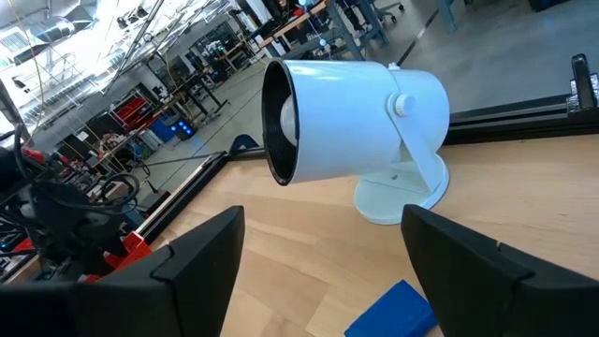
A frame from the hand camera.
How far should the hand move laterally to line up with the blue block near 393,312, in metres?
right: 0.058 metres
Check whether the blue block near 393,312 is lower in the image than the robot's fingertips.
yes
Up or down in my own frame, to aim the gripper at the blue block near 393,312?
down
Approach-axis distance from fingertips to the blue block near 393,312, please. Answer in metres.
0.073 metres
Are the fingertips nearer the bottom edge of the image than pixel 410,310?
no
